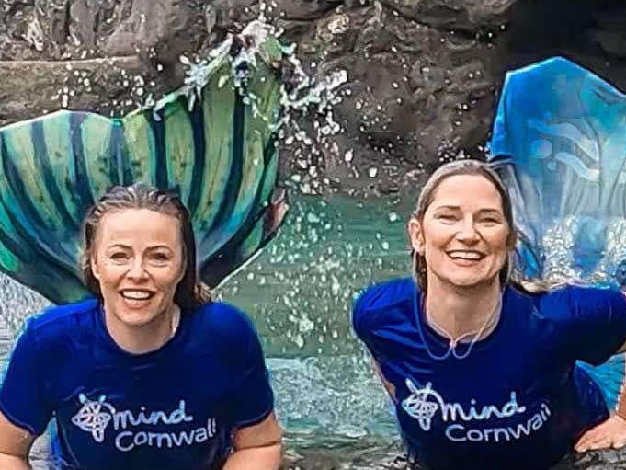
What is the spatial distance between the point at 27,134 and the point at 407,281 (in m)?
2.01

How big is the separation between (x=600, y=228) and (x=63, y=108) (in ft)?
30.0

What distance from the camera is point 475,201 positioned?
396cm

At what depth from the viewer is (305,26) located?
14.0m

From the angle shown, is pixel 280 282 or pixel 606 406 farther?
pixel 280 282

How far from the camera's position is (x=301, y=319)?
25.9ft

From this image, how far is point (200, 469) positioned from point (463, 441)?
2.25 ft

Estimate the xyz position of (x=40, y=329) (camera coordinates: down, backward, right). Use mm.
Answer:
(237, -4089, -680)

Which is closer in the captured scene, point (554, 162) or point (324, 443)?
point (324, 443)

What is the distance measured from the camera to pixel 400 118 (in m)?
13.3

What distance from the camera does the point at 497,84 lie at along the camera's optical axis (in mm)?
12976

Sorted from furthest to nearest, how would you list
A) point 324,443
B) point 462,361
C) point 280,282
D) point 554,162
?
point 280,282
point 554,162
point 324,443
point 462,361

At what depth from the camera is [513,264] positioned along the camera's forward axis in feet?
14.0

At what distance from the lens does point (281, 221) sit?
5869mm

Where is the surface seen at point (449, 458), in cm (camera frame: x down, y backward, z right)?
(57, -415, 35)

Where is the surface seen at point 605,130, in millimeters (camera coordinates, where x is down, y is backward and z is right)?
(-393, -6061, 1097)

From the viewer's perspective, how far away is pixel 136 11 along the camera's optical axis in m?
15.6

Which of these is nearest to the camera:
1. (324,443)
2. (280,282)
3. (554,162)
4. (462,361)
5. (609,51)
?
(462,361)

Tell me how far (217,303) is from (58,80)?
10.6 meters

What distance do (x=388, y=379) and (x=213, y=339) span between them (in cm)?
46

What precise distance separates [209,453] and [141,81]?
10844mm

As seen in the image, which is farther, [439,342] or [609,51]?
[609,51]

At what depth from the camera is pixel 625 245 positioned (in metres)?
5.91
